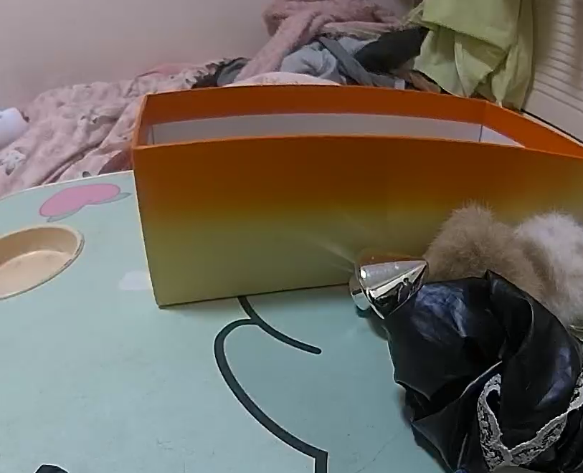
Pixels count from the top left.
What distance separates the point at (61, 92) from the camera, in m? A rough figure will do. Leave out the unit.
1.11
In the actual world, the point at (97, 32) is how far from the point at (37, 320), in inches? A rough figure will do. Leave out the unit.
53
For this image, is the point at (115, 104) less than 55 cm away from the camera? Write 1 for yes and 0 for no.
0
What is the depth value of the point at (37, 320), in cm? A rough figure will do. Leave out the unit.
17
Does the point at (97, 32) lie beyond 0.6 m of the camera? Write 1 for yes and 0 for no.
1
